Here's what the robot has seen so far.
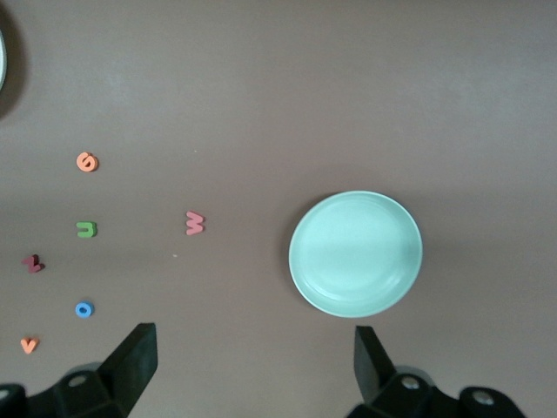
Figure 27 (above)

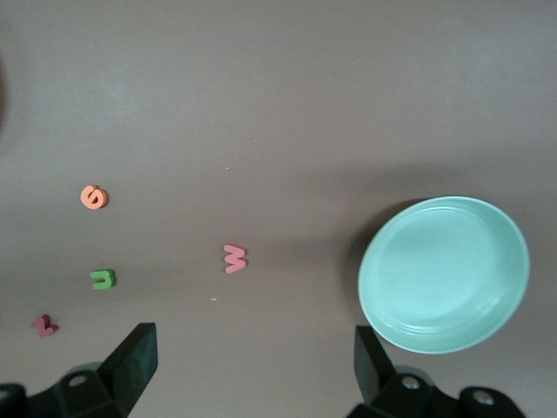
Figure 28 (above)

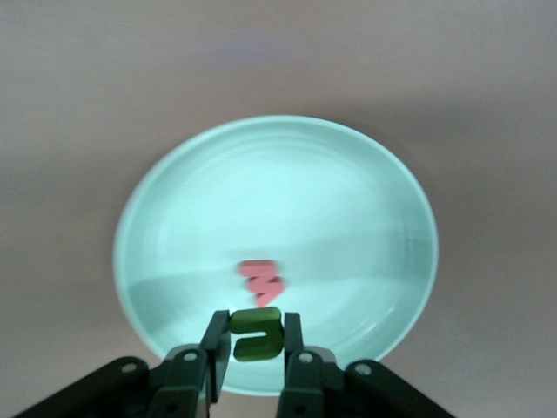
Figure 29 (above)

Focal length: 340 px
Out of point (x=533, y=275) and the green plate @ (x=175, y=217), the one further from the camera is point (x=533, y=275).
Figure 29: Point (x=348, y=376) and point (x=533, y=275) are 22.7 centimeters apart.
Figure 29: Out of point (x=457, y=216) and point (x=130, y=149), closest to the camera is point (x=130, y=149).
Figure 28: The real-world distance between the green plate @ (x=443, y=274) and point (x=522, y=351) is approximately 16.7 centimeters.
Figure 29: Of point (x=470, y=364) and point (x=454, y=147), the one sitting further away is point (x=470, y=364).
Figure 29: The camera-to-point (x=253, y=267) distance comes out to 22.5 centimeters.
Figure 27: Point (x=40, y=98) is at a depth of 46.2 centimeters.
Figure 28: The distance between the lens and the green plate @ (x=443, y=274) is 40.9 centimeters.
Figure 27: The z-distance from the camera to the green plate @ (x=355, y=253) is 51.7 centimeters.
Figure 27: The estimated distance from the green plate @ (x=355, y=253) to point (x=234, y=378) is 29.7 centimeters.
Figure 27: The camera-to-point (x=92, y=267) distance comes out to 51.9 centimeters.
